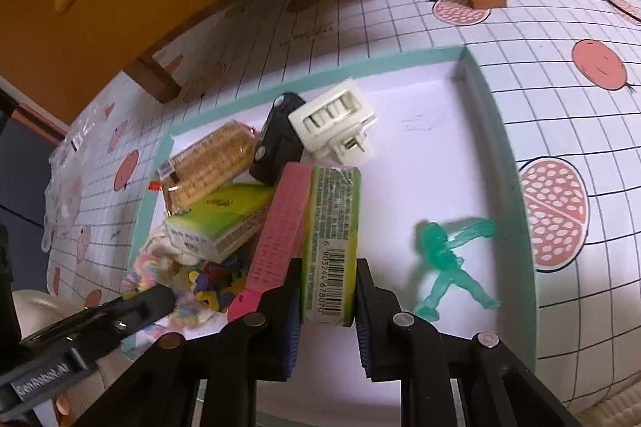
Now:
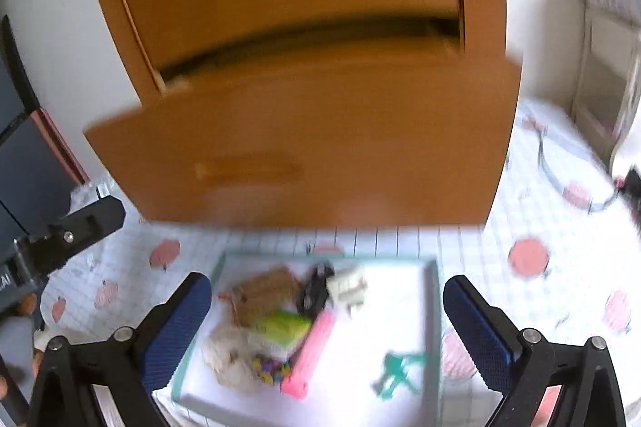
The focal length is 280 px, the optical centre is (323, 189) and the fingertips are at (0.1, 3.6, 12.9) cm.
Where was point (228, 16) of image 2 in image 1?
out of view
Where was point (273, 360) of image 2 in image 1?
[208, 265]
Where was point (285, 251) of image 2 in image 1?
[242, 105]
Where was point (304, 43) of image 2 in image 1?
out of view
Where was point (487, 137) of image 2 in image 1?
out of view
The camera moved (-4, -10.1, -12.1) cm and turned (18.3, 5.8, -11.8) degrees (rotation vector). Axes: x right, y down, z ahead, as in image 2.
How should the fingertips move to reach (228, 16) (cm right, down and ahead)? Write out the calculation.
Match in image 1: out of view, so can't triangulate
Estimated depth: about 24.2 cm
Right of the camera: about -10.1 cm
Down from the camera: about -18.4 cm
From the fingertips = (right, down, depth) - fingertips = (-10.1, -18.4, 24.2) - (0.1, 3.6, 12.9) = (-10.2, -22.0, 11.3) cm
Between the fingers? no
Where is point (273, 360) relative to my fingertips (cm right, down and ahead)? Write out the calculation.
Match in image 1: (208, 265)
Lens distortion: large, but it mostly cancels out here
With the camera's turn undone = (208, 265) rotated by (-18.3, -5.8, 11.8) degrees = (127, 346)
Parallax in x = 127 - 273 = -146 px
Pixels from centre = 127 - 323 = -196 px
Depth = (focal length * move right - pixels from centre * move ahead) / parallax = (280 * (-4) - (-196) * (-12.1)) / (-146) = (-1120 - 2371.6) / (-146) = -3491.6 / (-146) = 23.9 cm
Right of the camera: about -5.0 cm
Down from the camera: about 17.1 cm
From the fingertips = (right, down, depth) - fingertips = (-5.0, 17.1, 23.9) - (0.1, 3.6, 12.9) = (-5.1, 13.5, 11.0) cm
Between the fingers? no
